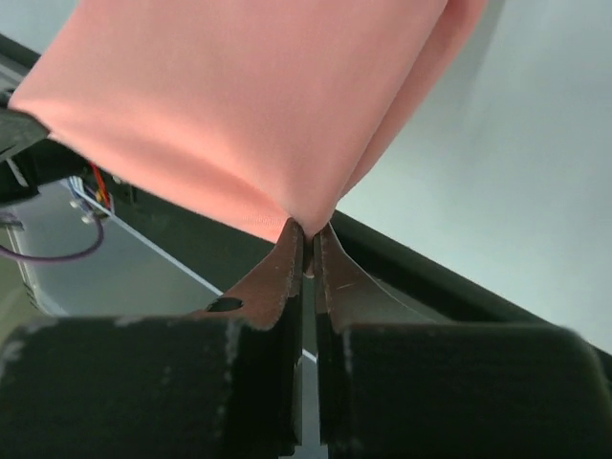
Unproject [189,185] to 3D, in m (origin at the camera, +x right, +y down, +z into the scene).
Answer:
(-0.062, -0.024, 0.192)

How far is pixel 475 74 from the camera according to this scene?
19.6cm

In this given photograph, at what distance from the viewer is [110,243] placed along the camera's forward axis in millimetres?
469

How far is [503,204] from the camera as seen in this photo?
20.8cm

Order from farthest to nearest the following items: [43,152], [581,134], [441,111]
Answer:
[43,152], [441,111], [581,134]

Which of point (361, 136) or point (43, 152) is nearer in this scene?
point (361, 136)

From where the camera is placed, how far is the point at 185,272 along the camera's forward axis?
0.394 meters

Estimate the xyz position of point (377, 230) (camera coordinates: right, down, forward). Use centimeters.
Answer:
(4.6, -0.1, 25.6)

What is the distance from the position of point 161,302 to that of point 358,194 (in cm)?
31.0

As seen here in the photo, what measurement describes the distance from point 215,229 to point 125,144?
0.489 ft

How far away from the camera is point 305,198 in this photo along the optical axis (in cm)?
13.9

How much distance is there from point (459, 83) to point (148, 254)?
0.364 metres

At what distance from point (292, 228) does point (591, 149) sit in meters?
0.154

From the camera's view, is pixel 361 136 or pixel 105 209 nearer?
pixel 361 136

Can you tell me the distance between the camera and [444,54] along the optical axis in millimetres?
173

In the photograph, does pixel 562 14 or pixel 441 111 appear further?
pixel 441 111

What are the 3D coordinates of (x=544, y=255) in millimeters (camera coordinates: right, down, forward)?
(129, 13, 204)

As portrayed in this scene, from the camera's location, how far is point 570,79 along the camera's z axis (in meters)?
0.175

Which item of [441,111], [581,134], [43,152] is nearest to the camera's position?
[581,134]

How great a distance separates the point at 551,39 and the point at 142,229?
0.392m

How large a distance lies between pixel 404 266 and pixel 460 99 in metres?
0.110

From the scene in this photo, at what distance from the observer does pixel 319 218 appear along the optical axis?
0.452 feet

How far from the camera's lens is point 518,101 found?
0.189 m
